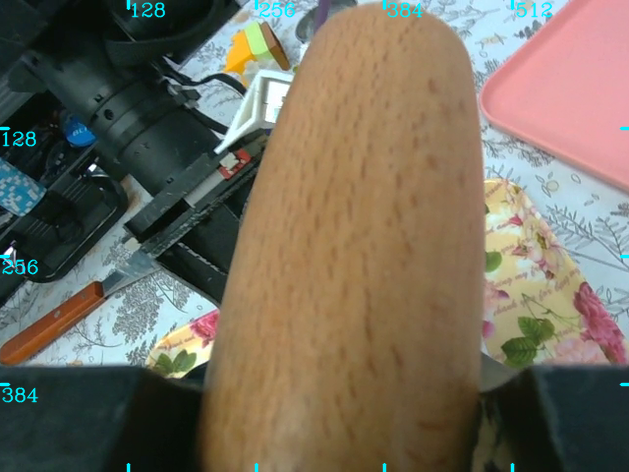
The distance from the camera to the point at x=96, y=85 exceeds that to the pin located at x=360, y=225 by 20 cm.
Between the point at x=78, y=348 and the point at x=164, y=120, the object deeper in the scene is the point at x=78, y=348.
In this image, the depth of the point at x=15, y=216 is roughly 49 cm.
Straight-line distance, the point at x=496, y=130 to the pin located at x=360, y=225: 29 cm.
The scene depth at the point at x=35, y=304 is 49 cm.
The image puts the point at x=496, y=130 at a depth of 30 cm.
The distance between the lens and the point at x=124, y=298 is 41 cm.
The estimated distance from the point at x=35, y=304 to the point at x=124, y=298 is 14 cm.
